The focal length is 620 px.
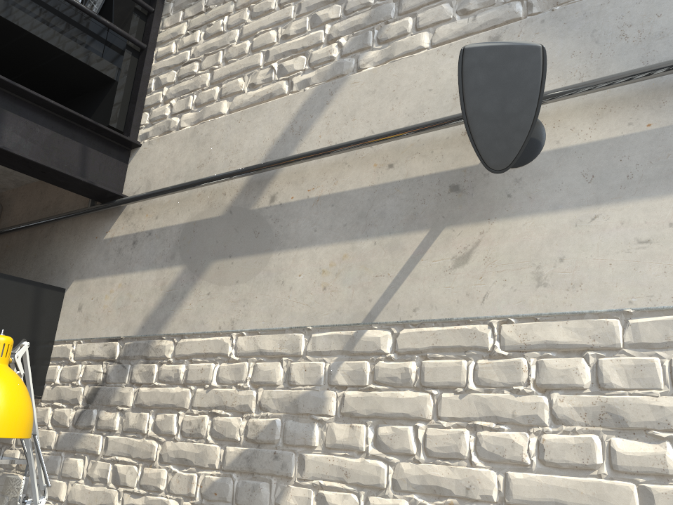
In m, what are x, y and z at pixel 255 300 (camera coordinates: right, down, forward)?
(-0.24, 0.14, 1.87)

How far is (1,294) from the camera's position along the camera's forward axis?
7.49 ft

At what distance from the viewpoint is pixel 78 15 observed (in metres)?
2.56

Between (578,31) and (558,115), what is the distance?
224 millimetres

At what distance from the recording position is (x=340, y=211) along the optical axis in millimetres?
1774

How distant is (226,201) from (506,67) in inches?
44.0

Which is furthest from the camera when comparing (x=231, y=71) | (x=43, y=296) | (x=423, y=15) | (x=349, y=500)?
(x=43, y=296)

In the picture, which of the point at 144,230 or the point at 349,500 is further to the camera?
the point at 144,230

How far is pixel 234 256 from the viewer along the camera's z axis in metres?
1.98

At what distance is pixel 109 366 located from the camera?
7.21ft

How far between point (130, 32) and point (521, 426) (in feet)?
7.16

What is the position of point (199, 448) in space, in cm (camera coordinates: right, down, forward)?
(-40, 56, 185)

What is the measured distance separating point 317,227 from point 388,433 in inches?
24.0

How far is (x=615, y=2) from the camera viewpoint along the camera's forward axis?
1.45 m

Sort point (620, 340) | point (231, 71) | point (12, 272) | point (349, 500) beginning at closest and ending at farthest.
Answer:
point (620, 340), point (349, 500), point (231, 71), point (12, 272)

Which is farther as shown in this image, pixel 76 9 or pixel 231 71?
pixel 76 9

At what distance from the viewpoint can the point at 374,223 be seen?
1692 mm

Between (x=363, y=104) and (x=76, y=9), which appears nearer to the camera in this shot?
(x=363, y=104)

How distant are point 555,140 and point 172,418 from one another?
137cm

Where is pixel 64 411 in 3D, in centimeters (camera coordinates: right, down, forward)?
(-97, 57, 227)

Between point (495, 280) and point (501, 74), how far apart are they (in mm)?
473

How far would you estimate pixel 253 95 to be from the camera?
2.14 m

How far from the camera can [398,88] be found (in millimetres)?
1771
